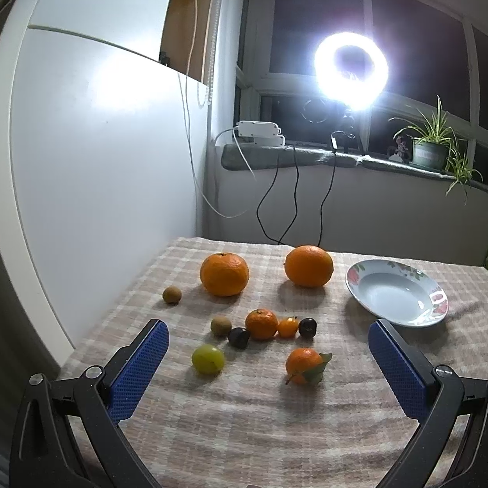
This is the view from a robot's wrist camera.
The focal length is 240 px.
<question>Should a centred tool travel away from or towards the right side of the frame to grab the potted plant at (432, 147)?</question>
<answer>Towards.</answer>
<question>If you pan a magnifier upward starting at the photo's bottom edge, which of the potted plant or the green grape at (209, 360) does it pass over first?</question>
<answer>The green grape.</answer>
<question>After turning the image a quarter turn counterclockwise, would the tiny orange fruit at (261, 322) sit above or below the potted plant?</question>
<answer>Below.</answer>
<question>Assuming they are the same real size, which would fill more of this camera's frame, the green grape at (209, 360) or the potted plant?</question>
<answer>The green grape.</answer>
